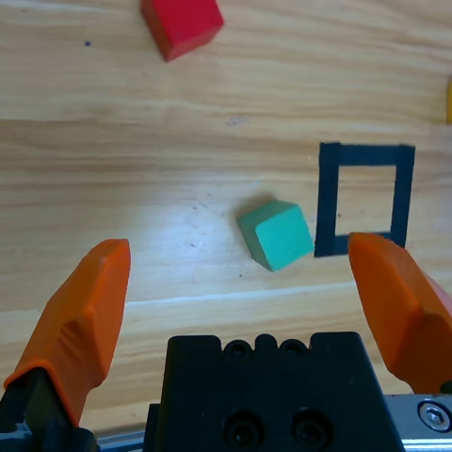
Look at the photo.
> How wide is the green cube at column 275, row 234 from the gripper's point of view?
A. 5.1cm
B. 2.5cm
A.
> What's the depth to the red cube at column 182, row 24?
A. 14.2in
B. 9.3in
B.
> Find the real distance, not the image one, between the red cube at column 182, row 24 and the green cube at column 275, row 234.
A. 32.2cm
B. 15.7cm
B.
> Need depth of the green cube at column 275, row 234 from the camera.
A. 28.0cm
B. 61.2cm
A.
